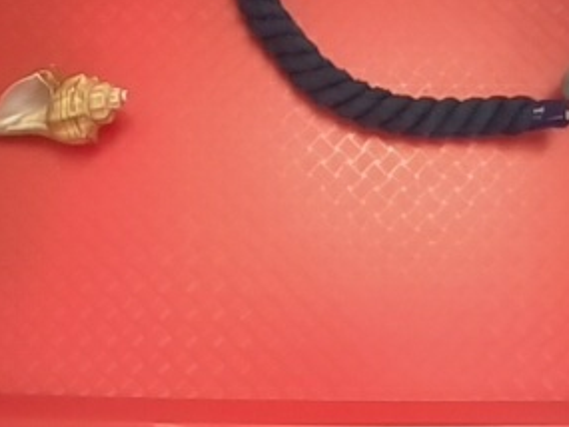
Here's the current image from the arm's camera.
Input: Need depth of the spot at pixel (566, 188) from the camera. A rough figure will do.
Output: 29 centimetres
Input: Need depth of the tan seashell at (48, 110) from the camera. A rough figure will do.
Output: 30 centimetres
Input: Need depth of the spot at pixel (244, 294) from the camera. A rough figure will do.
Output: 29 centimetres
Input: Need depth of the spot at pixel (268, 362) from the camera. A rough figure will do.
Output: 29 centimetres
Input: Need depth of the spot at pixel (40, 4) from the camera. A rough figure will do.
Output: 32 centimetres
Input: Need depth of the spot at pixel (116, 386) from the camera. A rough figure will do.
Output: 29 centimetres
